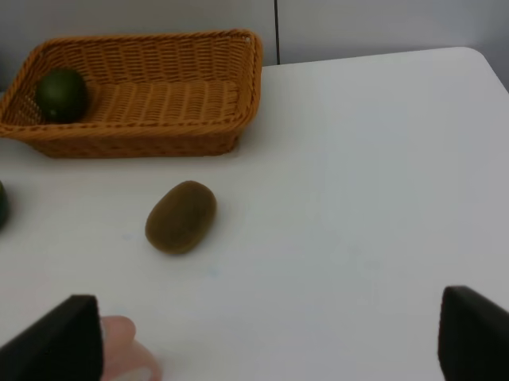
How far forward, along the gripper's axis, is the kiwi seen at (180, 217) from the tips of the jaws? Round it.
roughly 0.31 m

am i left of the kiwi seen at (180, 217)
nope

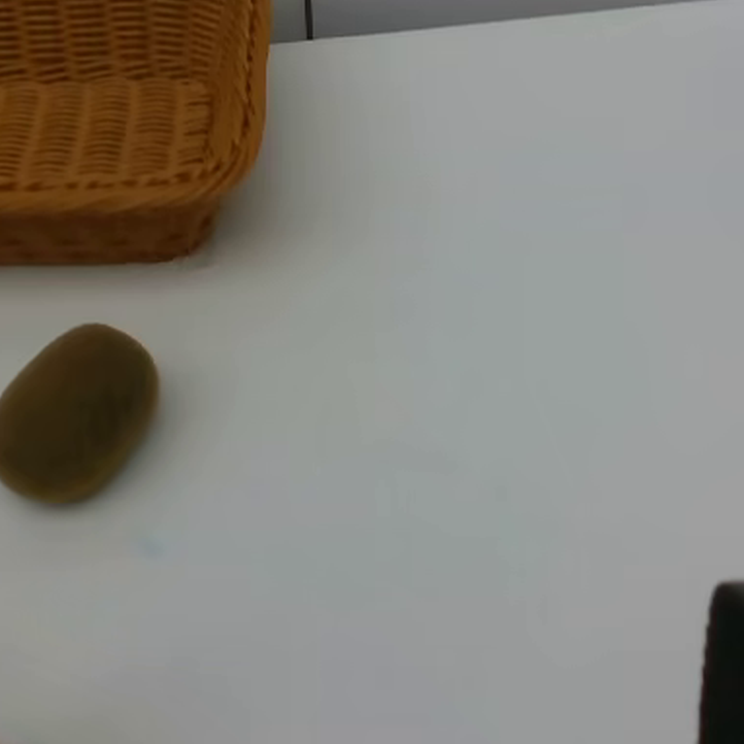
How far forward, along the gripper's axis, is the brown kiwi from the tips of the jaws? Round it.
roughly 0.31 m

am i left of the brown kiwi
nope

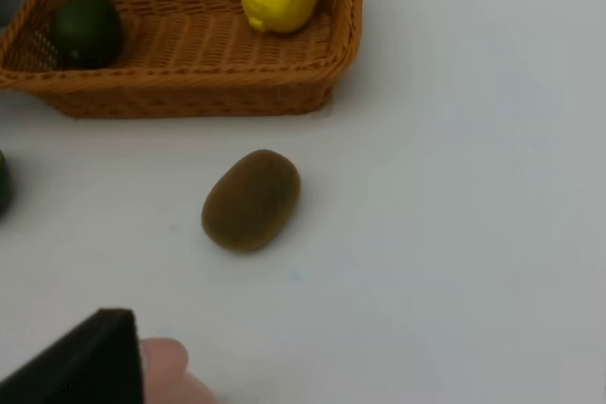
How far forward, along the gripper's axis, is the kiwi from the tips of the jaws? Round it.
roughly 0.31 m

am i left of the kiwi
nope

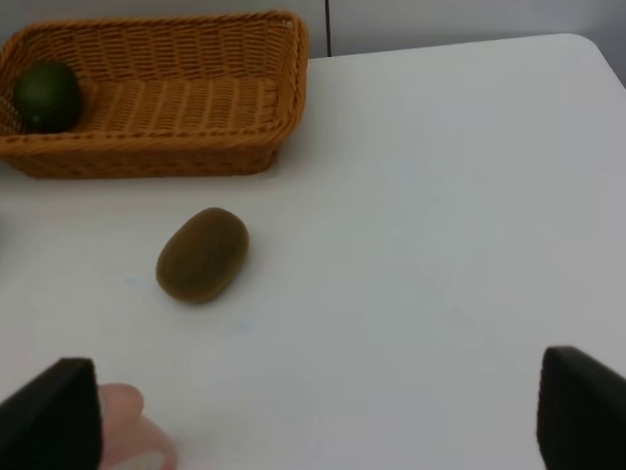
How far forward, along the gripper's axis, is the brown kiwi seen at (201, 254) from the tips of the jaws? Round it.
roughly 0.31 m

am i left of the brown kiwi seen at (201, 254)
nope

